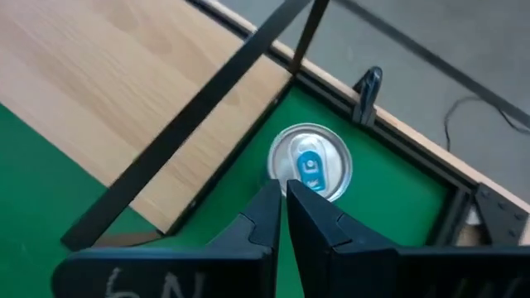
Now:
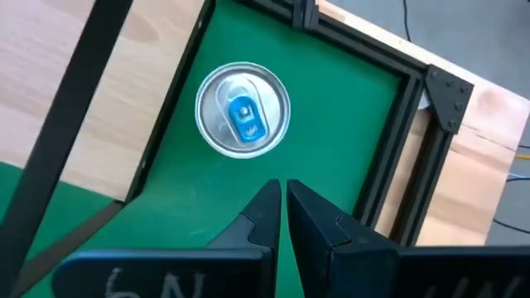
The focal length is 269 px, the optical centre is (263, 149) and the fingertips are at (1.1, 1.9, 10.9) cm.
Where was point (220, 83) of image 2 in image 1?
[295, 136]
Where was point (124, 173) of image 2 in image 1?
[175, 208]
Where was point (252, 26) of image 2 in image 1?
[315, 113]
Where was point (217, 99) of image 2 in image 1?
[290, 149]
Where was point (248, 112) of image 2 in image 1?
[313, 166]
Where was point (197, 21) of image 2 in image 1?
[275, 98]
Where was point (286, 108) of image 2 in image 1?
[347, 172]
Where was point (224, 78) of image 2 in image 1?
[299, 134]
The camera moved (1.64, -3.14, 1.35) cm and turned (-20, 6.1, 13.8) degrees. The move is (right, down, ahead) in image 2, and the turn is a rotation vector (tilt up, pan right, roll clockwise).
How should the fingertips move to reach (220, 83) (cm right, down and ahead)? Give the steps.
Same point in image 1: (295, 136)
Lens distortion: small
Without the rotation = (295, 136) rotated by (20, -6.1, -13.8) degrees = (251, 33)
Shift in y = 33 - 83 = -50 px
Pixels from centre = 33 - 149 = -116 px
Depth = (focal length * move down - pixels from centre * move ahead) / shift = (269 * (-3.14) - (-116) * 1.35) / (-50) = (-844.66 - (-156.6)) / (-50) = -688.06 / (-50) = 13.8 cm
Right of the camera = (x - centre x) * depth / focal length = (220 - 263) * 13.8 / 269 = -2.2 cm
Down from the camera = (y - centre y) * depth / focal length = (83 - 149) * 13.8 / 269 = -3.4 cm
From the fingertips = (right, down, depth) - fingertips = (-2.2, -3.4, 13.8) - (1.1, 1.9, 10.9) = (-3.3, -5.3, 2.9) cm
If I closed now, would that point be between the fingertips? no
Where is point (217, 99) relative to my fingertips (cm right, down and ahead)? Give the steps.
Same point in image 1: (290, 149)
Lens distortion: small
Without the rotation = (290, 149) rotated by (20, -6.1, -13.8) degrees = (249, 49)
Shift in y = 49 - 99 = -50 px
Pixels from centre = 49 - 149 = -100 px
Depth = (focal length * move down - pixels from centre * move ahead) / shift = (269 * (-3.14) - (-100) * 1.35) / (-50) = (-844.66 - (-135)) / (-50) = -709.66 / (-50) = 14.2 cm
Right of the camera = (x - centre x) * depth / focal length = (217 - 263) * 14.2 / 269 = -2.4 cm
Down from the camera = (y - centre y) * depth / focal length = (99 - 149) * 14.2 / 269 = -2.6 cm
From the fingertips = (right, down, depth) - fingertips = (-2.4, -2.6, 14.2) - (1.1, 1.9, 10.9) = (-3.5, -4.5, 3.3) cm
If I closed now, would that point be between the fingertips? no
